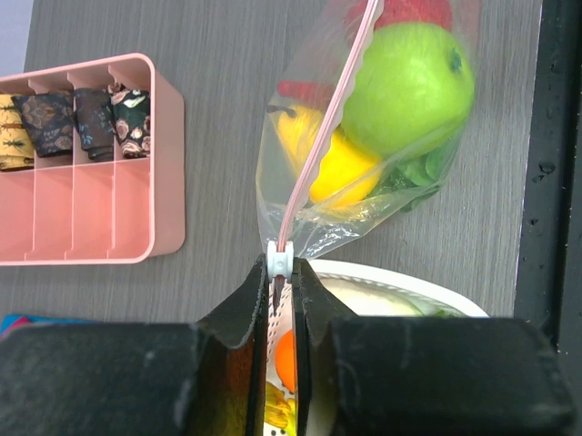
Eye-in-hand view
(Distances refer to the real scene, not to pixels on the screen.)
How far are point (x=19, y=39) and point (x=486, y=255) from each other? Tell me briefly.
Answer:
From point (x=19, y=39) to point (x=486, y=255) it is 71.7 centimetres.
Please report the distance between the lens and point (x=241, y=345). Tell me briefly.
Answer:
The z-distance from the camera to point (x=241, y=345) is 6.1 centimetres.
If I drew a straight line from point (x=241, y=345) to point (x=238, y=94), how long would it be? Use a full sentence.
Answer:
The direct distance between point (x=241, y=345) and point (x=238, y=94) works out to 44.2 centimetres.
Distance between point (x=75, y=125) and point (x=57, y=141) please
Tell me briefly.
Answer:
The 3D distance between point (x=75, y=125) and point (x=57, y=141) comes to 2.8 centimetres.
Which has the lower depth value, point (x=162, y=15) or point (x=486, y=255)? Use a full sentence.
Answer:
Of point (x=486, y=255) and point (x=162, y=15), the one nearer the lens is point (x=486, y=255).
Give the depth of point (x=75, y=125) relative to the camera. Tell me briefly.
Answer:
Point (x=75, y=125) is at a depth of 42.8 centimetres.
